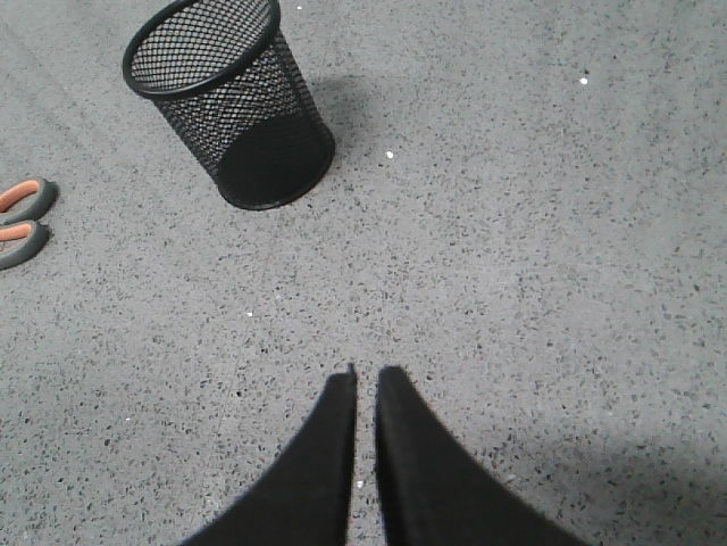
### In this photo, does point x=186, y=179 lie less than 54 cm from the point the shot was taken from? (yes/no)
Yes.

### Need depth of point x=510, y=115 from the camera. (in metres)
Looks like 0.33 m.

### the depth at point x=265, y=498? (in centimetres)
Depth: 7 cm.

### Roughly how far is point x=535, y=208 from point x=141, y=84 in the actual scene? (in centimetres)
That's roughly 21 cm.

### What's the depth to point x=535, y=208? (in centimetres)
Close to 29 cm.

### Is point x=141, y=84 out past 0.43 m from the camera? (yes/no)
No.

